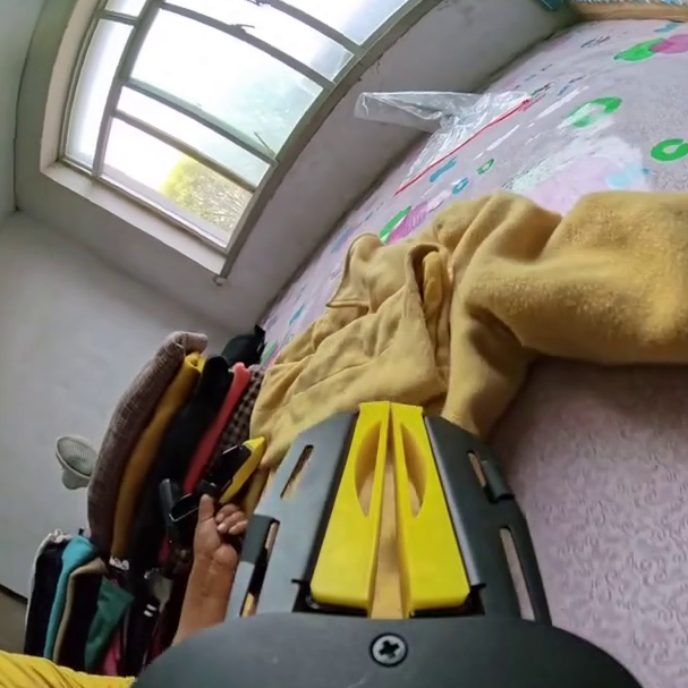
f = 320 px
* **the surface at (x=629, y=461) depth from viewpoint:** 11.3 cm
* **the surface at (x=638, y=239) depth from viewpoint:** 12.8 cm
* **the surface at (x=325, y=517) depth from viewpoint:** 6.9 cm
